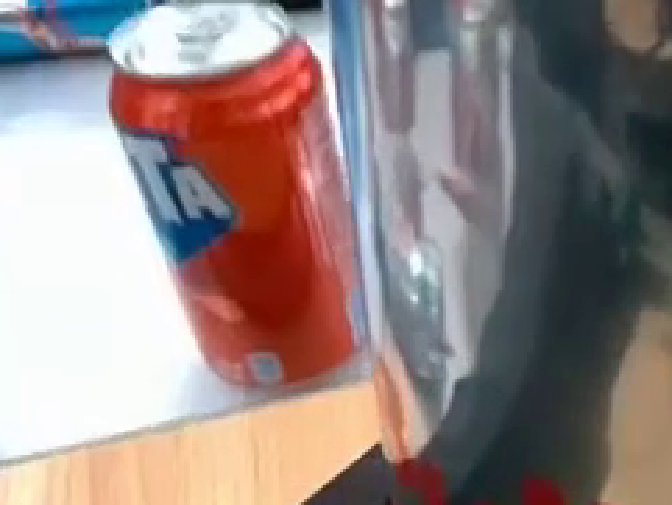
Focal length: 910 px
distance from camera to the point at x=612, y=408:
2.3 inches.
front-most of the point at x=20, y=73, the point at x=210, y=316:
The point at x=210, y=316.
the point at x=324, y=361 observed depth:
13.1 inches.
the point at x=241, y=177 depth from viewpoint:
11.3 inches.
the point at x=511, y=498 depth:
2.6 inches.
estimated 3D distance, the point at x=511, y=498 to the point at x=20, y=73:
23.8 inches.
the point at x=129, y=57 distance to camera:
11.5 inches.
